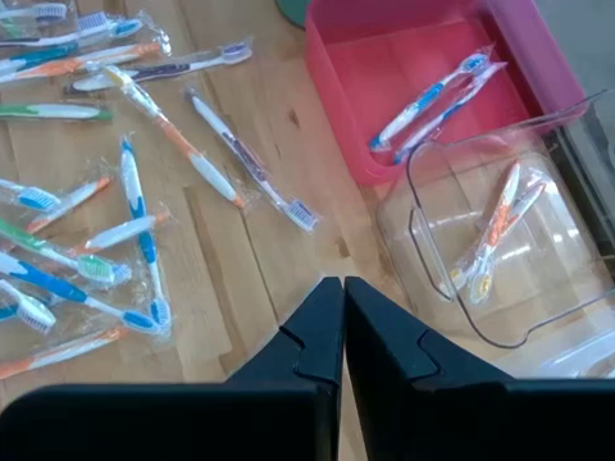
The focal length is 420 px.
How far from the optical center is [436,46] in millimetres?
485

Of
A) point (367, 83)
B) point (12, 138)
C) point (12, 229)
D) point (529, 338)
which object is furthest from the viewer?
point (367, 83)

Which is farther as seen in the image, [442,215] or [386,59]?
[386,59]

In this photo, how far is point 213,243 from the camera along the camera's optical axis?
15.04 inches

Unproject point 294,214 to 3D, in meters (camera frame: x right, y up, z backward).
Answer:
(-0.013, 0.015, -0.395)

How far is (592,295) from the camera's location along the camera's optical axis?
43.8 cm

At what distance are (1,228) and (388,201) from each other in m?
0.34

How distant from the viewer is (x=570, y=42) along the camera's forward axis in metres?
1.70

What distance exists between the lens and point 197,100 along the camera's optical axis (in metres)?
0.41

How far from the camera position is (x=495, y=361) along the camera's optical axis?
0.40 metres

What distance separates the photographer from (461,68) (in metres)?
0.47

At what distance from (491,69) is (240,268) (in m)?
0.35

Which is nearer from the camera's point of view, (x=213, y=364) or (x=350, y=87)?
(x=213, y=364)

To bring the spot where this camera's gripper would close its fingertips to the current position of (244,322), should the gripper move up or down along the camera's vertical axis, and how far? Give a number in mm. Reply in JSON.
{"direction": "down", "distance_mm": 63}

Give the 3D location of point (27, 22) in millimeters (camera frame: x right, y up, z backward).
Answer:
(-267, 199, -397)

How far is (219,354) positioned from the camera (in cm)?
35.8

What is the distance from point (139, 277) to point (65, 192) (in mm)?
100

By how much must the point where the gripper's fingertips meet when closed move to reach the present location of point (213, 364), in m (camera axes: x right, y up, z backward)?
(-0.091, -0.096, -0.246)

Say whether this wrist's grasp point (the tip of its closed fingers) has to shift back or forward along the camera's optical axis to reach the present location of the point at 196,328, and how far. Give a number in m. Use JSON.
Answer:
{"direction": "forward", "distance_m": 0.252}

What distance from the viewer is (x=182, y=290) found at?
367mm

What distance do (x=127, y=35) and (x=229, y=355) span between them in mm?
329

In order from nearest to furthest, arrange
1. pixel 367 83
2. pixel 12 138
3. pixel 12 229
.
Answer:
pixel 12 229
pixel 12 138
pixel 367 83

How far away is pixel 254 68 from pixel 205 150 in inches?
4.23

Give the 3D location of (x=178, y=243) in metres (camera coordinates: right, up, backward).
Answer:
(-0.115, -0.012, -0.376)

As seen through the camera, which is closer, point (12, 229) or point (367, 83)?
point (12, 229)

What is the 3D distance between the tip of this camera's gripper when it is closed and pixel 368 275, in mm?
296

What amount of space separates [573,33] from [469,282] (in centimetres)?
184.0
